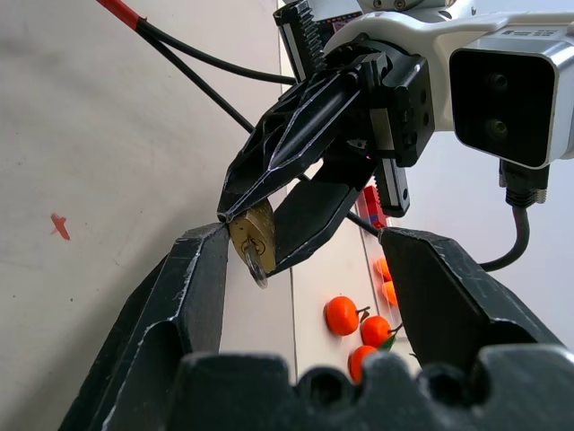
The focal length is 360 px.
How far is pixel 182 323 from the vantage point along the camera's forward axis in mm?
62

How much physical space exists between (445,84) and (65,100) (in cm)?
17.1

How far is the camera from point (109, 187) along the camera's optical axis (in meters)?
0.171

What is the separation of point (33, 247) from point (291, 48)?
0.398 ft

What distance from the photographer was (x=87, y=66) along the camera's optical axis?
0.606 ft

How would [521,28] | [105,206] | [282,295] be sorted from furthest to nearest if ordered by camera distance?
1. [282,295]
2. [105,206]
3. [521,28]

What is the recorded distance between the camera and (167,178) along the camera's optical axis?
0.680 feet

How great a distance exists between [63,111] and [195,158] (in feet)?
0.277

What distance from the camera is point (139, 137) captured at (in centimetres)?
20.0

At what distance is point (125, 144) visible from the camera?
0.189m

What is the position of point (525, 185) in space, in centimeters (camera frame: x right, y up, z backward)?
(9.5, 1.2, -13.9)

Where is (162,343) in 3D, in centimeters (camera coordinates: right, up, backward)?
(-2.1, -2.2, -6.1)

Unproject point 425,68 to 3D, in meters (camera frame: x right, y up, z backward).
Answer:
(0.055, 0.057, -0.137)

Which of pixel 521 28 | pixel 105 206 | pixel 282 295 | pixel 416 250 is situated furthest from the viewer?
pixel 282 295

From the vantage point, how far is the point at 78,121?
0.169 m

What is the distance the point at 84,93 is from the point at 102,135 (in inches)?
0.90

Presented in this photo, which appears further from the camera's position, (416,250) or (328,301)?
(328,301)

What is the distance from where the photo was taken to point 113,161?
179 mm

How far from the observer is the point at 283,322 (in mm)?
278

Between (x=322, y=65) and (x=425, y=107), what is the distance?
0.045 m

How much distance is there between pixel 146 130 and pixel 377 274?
0.425 metres

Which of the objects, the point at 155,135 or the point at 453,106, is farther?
the point at 155,135

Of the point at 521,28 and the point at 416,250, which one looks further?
the point at 521,28
